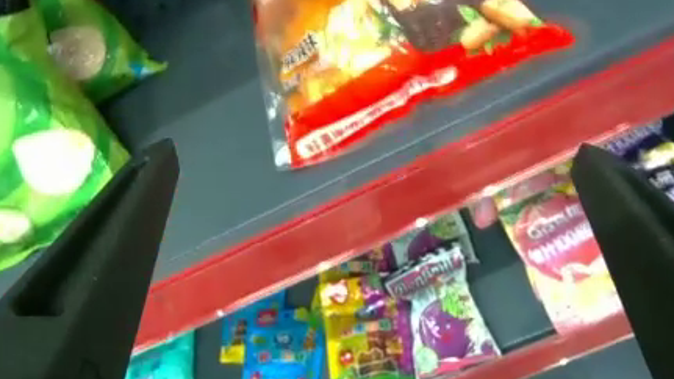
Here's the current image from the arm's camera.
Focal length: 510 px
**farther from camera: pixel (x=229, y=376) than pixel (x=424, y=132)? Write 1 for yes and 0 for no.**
1

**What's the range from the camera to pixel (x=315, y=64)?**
0.306 meters.

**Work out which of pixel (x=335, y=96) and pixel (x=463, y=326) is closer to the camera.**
Pixel (x=335, y=96).

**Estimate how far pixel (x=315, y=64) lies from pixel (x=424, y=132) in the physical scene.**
0.076 meters.

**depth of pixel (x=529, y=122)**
0.276 meters.

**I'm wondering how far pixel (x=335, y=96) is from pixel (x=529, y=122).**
0.109 meters.

